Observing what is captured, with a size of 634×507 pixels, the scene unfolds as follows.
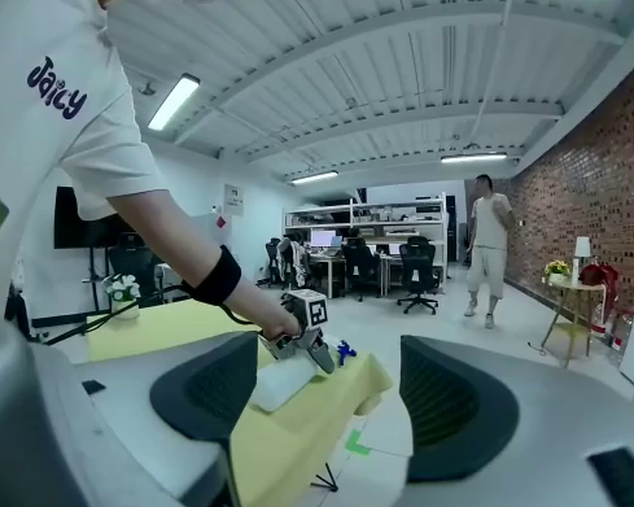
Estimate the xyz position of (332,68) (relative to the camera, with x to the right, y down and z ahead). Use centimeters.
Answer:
(13.4, -198.7, 159.0)

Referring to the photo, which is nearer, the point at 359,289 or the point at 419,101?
the point at 419,101

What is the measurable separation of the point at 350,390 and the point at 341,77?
267.4cm

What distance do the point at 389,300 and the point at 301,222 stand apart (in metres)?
3.02

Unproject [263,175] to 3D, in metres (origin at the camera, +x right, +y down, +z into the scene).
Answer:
(-1.272, -1.816, 4.352)

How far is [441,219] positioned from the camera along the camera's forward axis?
335.3 cm

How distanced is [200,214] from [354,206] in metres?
3.20

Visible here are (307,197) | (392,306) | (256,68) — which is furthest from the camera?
(307,197)

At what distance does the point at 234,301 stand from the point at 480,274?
9.108 ft

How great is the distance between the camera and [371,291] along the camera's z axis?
13.017 feet

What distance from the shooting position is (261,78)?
1.56 metres

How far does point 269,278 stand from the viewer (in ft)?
15.64

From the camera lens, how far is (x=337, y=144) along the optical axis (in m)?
3.37

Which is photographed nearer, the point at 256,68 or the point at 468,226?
the point at 256,68

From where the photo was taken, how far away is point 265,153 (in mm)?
3558

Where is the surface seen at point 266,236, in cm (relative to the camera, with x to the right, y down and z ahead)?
(-120.7, -39.4, 460.2)

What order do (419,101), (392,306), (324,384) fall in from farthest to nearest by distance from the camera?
(392,306)
(419,101)
(324,384)

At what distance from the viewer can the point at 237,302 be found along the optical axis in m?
0.34

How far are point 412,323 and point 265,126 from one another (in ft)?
11.98

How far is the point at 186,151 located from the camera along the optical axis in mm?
2973

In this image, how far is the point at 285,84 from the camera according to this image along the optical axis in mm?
1865

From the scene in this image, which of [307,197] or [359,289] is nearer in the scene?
[359,289]

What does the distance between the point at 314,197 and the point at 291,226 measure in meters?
1.17
